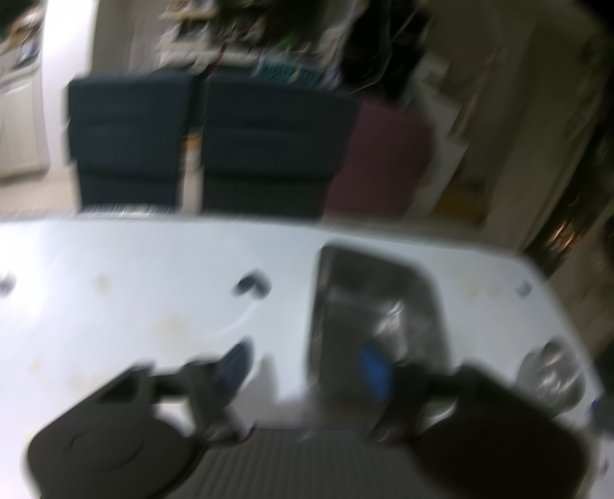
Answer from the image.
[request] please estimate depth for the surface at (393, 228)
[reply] The surface at (393, 228) sits about 189.4 centimetres away.
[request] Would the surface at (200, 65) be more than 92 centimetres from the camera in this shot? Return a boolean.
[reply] True
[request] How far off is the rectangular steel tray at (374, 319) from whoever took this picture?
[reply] That's 24.7 centimetres.
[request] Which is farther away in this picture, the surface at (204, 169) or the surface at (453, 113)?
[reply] My answer is the surface at (453, 113).
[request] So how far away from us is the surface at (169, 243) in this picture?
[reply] 24.8 centimetres or so.
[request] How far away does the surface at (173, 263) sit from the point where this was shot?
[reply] About 23.4 centimetres.
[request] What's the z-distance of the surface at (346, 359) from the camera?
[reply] Estimated at 21.5 centimetres.
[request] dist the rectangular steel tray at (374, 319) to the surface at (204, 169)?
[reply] They're about 57.4 centimetres apart.
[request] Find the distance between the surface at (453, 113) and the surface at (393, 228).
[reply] 97.7 centimetres or so.
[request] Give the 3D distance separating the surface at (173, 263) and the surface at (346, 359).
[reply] Looks like 16.8 centimetres.
